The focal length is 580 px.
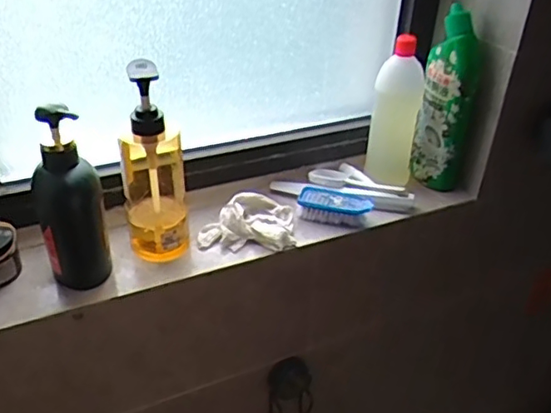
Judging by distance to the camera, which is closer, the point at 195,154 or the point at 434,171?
the point at 195,154

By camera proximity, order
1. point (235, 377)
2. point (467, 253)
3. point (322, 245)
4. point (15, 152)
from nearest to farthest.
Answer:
1. point (15, 152)
2. point (322, 245)
3. point (235, 377)
4. point (467, 253)

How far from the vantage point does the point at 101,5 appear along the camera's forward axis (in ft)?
2.02

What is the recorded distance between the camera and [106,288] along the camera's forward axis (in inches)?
25.67

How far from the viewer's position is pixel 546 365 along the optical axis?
3.989ft

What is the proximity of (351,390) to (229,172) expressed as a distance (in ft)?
1.51

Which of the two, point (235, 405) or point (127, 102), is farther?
point (235, 405)

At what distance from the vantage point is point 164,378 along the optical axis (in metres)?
0.72

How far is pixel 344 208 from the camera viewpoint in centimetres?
74.0

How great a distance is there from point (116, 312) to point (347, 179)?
1.169 feet

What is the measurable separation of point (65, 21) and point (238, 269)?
33.1cm

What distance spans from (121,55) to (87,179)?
0.15 meters

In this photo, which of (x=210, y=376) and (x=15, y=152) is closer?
(x=15, y=152)

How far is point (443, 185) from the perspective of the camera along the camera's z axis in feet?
2.74

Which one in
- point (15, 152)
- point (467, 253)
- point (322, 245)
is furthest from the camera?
point (467, 253)

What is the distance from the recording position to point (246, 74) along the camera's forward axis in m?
0.73

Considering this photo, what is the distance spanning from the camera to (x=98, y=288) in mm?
646

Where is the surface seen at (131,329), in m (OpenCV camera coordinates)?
(-0.161, 0.137, 0.653)

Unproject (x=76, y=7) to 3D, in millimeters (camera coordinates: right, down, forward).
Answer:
(-208, -208, 609)

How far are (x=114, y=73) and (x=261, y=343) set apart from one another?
0.40 metres

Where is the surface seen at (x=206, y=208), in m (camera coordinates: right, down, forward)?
(-0.090, 0.003, 0.768)

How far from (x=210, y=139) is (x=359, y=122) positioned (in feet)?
0.70

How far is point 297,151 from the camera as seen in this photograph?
81.6 cm
